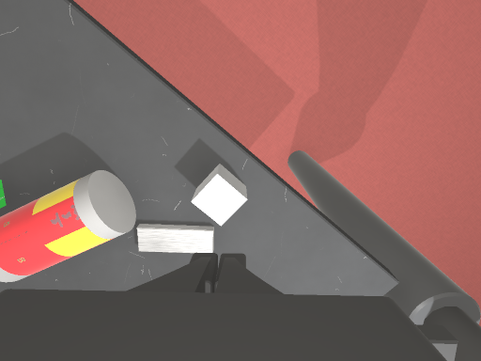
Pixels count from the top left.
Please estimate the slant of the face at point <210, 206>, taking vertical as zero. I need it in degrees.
90
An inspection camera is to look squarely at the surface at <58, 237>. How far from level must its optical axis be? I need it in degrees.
85
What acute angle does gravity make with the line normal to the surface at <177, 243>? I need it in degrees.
0
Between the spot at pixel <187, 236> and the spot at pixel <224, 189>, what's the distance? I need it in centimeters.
8.2
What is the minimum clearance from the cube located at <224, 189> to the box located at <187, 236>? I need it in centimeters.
2.2
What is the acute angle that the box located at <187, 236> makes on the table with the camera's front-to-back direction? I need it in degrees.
85
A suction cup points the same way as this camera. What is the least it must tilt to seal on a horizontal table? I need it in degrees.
18
